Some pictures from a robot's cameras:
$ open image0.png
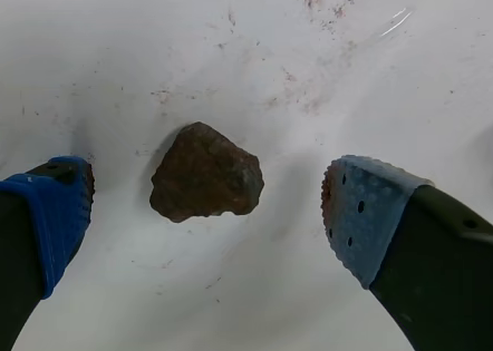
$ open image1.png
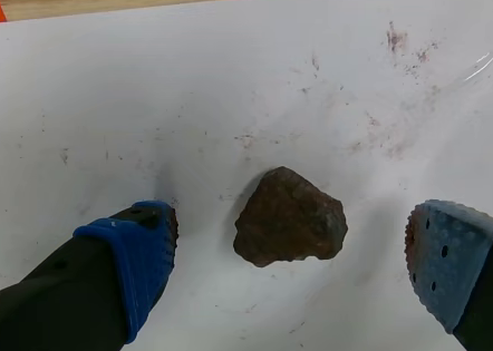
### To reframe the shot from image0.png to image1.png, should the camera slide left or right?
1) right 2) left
2

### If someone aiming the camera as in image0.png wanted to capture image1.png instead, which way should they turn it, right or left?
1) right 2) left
2

